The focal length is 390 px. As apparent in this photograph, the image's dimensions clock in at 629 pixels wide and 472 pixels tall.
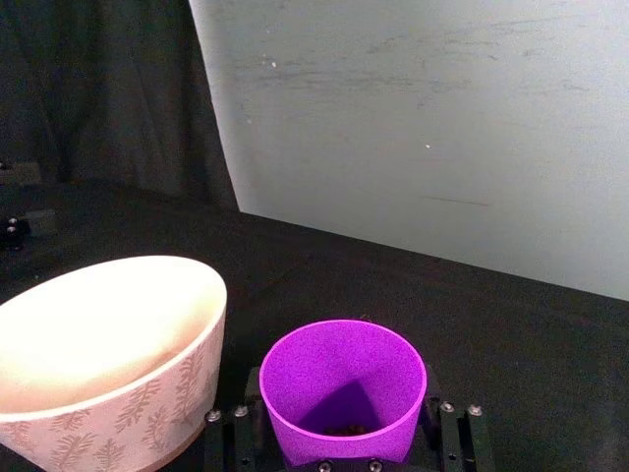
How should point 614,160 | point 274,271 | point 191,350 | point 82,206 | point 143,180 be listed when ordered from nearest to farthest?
point 191,350 < point 274,271 < point 614,160 < point 82,206 < point 143,180

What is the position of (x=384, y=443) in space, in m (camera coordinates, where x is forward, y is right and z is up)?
(0.119, 0.022, -0.064)

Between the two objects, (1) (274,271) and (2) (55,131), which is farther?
(2) (55,131)

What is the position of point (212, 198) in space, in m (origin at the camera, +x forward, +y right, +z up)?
(0.855, -0.223, 0.085)

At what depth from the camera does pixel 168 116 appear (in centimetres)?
82.7

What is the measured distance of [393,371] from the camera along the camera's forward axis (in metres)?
0.15

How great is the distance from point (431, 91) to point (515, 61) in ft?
0.41

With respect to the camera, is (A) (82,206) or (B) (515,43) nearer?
(B) (515,43)

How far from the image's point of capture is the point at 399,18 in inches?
23.72

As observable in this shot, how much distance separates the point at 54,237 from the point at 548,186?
0.71 m

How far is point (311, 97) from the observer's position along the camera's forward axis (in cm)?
75.0

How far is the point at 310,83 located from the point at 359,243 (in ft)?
1.44

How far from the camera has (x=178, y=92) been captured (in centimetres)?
80.6

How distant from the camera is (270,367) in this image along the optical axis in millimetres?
148

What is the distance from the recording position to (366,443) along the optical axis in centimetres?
11.6

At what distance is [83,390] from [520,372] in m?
0.28

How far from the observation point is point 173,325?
0.27 metres

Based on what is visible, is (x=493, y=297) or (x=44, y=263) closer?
(x=493, y=297)

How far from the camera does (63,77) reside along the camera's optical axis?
71.9cm

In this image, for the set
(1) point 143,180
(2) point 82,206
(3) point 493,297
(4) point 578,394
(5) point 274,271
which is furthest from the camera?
(1) point 143,180

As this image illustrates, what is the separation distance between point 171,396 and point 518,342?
0.779ft

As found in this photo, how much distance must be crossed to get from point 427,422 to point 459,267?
25.4 centimetres

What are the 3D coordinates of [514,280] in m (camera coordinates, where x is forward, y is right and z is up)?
(0.344, 0.179, -0.040)
